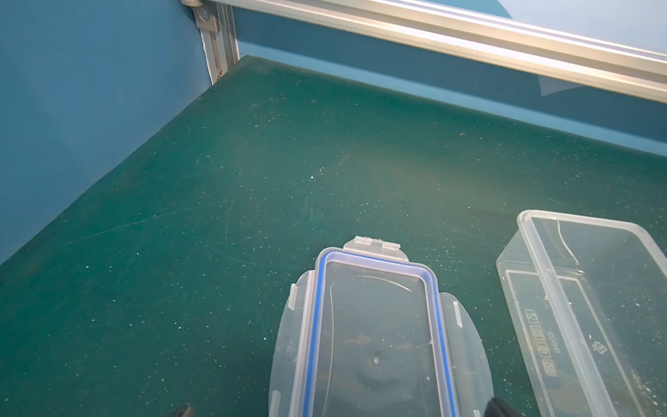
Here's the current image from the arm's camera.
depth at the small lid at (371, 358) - 158 mm
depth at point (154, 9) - 325 mm
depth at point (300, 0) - 333 mm
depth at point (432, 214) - 248 mm
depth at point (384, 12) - 322 mm
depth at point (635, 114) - 338 mm
